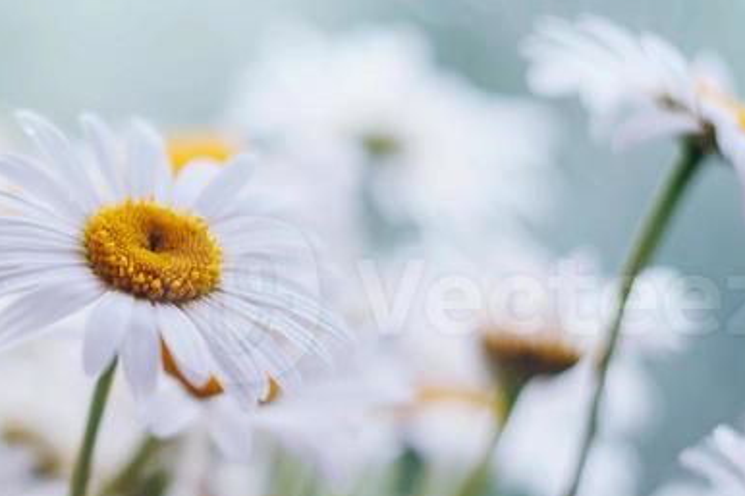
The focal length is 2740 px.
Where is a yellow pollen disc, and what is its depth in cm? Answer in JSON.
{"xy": [153, 251], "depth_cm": 28.8}
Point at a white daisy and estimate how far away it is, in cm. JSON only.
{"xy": [139, 261], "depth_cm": 28.5}
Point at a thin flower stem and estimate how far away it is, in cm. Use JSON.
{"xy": [597, 404], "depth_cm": 32.6}
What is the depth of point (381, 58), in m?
0.415
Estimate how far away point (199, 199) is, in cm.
29.5
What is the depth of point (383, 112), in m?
0.411
